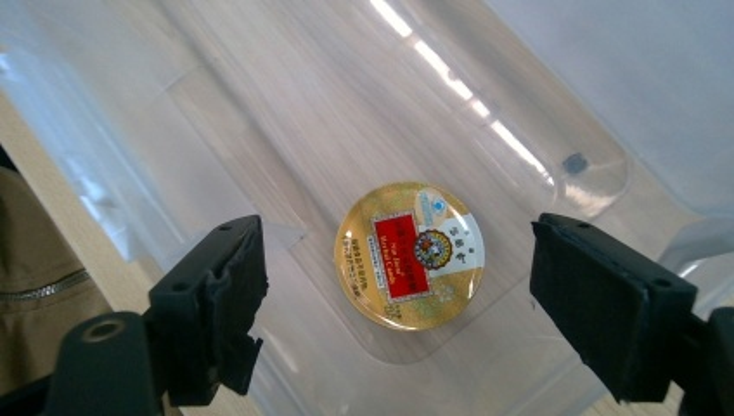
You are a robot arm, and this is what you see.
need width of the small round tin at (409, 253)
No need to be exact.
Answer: Approximately 0.07 m.
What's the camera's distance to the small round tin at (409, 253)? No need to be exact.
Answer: About 0.17 m from the camera.
